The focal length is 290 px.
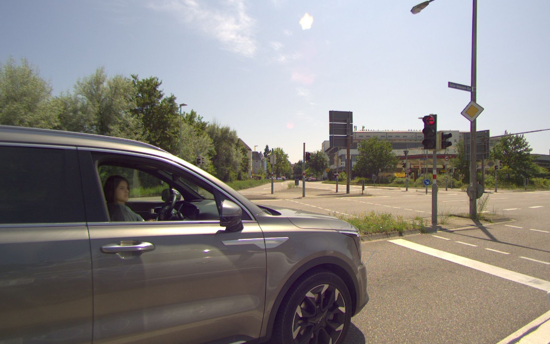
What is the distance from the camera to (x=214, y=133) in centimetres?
4418

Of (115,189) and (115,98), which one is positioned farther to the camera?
(115,98)

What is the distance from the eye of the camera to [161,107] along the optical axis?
2619 centimetres

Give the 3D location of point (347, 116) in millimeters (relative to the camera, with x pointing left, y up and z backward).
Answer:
(-6127, 4545, -24937)

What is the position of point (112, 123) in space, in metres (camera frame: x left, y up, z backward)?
(12.08, 3.45, -21.86)

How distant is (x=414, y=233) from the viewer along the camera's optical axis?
756 centimetres

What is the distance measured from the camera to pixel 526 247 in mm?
6218

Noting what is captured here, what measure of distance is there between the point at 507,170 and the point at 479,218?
164 feet

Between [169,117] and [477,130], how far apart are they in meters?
33.5

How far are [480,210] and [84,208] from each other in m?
13.6

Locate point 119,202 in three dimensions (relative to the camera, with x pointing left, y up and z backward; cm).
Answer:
(153, -29, -289)

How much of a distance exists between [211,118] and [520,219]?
134 ft

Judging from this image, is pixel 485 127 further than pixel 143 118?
Yes

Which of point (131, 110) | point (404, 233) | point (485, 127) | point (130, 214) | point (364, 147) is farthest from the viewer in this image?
point (364, 147)

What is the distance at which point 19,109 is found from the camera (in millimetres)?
16674

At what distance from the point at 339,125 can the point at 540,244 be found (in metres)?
19.1

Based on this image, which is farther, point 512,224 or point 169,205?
point 512,224

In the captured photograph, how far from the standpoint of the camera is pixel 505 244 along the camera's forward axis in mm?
6568

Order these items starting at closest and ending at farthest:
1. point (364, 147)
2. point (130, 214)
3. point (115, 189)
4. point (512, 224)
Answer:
point (115, 189), point (130, 214), point (512, 224), point (364, 147)

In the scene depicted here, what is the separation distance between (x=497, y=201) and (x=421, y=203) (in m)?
5.97

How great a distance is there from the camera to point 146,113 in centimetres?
2614

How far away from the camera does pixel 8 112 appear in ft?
54.6

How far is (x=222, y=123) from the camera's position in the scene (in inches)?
1757
